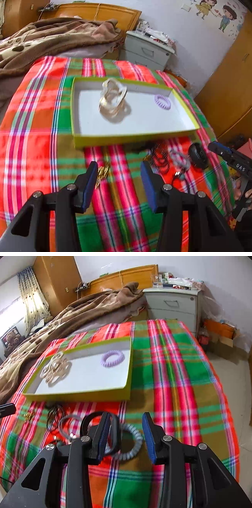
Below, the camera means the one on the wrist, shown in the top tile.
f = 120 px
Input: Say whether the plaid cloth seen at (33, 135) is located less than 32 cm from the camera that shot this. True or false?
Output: True
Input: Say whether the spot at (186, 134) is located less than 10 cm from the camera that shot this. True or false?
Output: False
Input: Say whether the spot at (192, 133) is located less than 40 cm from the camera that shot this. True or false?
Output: True
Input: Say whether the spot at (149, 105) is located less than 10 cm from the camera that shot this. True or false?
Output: False
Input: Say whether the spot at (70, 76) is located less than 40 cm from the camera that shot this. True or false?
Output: True
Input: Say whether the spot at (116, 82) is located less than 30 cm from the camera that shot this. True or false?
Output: True
